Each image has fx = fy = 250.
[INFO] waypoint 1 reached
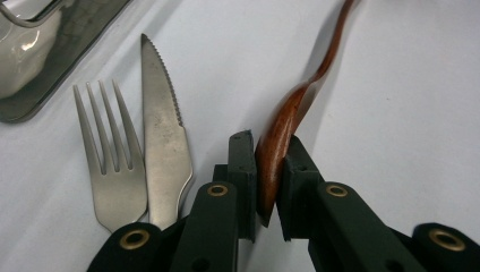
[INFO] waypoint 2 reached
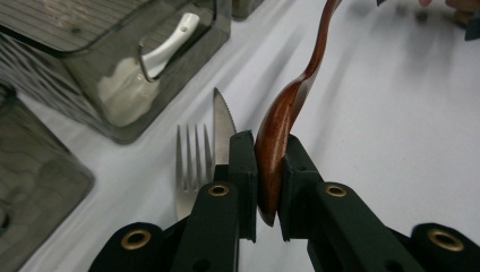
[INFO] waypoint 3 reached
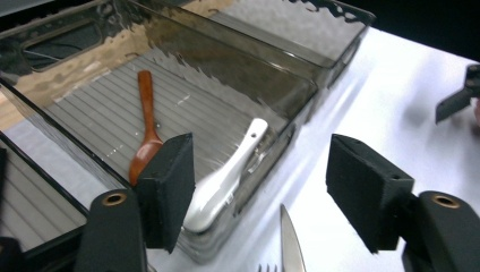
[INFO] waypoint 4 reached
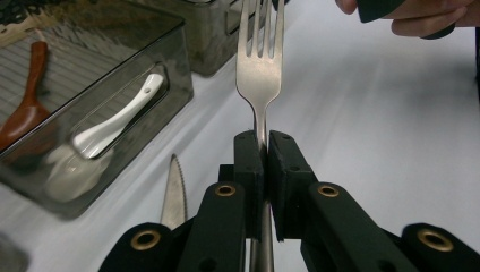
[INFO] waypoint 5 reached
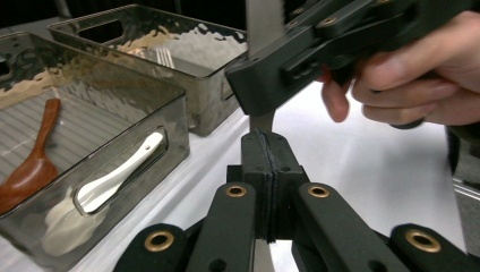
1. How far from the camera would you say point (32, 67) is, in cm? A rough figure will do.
I'd say 32 centimetres.
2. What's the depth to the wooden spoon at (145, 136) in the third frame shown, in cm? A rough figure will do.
It's roughly 23 centimetres from the lens.
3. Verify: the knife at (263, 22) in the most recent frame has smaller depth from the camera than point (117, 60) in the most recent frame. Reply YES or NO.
YES.
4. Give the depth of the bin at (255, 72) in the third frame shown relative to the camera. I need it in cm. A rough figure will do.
Roughly 24 centimetres from the viewpoint.
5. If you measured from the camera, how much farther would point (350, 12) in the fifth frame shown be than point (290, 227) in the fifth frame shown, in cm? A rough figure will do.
About 3 centimetres further away.
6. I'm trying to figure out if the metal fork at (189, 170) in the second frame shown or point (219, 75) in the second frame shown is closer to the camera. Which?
I'd say the metal fork at (189, 170) in the second frame shown.
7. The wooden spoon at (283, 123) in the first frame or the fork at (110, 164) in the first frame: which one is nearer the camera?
The wooden spoon is closest.
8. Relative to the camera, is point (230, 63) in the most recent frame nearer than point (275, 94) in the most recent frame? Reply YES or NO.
NO.
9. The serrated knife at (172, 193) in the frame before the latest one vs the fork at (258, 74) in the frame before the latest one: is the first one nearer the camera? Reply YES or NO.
NO.
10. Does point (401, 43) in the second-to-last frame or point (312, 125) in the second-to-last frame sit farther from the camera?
It would be point (401, 43) in the second-to-last frame.
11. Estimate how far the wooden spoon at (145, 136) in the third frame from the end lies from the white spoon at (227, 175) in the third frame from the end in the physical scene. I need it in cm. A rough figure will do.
Just about 9 centimetres.
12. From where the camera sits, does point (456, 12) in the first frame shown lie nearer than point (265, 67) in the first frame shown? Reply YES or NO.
NO.
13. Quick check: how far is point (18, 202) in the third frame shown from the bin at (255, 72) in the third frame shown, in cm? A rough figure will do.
23 centimetres
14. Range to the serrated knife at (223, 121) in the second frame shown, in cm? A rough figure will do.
About 18 centimetres from the camera.
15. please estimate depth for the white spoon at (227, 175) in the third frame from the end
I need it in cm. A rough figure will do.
Approximately 21 centimetres.
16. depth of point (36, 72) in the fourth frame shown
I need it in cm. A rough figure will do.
It's about 25 centimetres away.
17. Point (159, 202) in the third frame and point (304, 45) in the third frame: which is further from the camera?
Point (304, 45) in the third frame sits farther back.
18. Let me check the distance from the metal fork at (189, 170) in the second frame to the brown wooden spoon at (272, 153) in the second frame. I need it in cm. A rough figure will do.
Somewhere around 9 centimetres.
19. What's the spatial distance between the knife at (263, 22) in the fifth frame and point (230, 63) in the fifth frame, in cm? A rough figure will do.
Best guess: 16 centimetres.
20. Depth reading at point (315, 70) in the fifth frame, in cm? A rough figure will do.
That's 11 centimetres.
